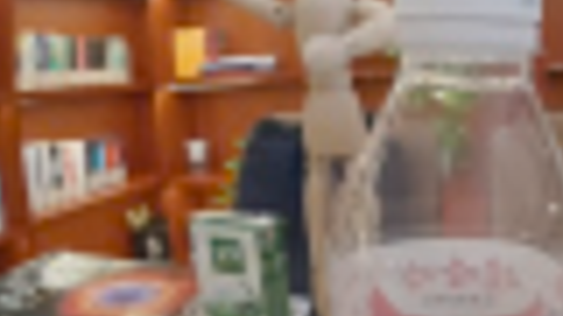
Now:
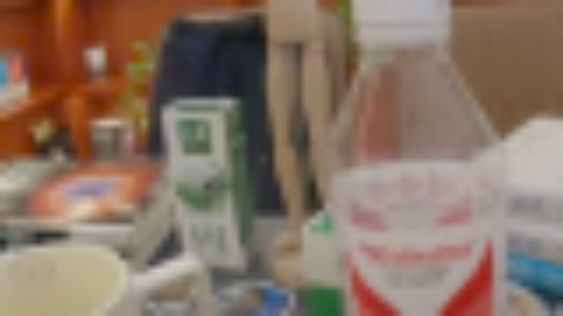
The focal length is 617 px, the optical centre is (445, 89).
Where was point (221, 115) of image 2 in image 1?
[253, 234]
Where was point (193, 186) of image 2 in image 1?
[224, 307]
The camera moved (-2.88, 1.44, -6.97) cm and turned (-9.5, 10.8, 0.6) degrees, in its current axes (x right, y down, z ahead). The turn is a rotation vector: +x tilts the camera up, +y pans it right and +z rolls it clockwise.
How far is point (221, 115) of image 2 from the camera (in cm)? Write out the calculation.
Same point in image 1: (253, 234)
Lens distortion: too large to triangulate
Depth by eye ≈ 42.4 cm
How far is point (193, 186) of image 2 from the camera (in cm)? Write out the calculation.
Same point in image 1: (224, 307)
Lens distortion: too large to triangulate
Depth by eye ≈ 43.3 cm
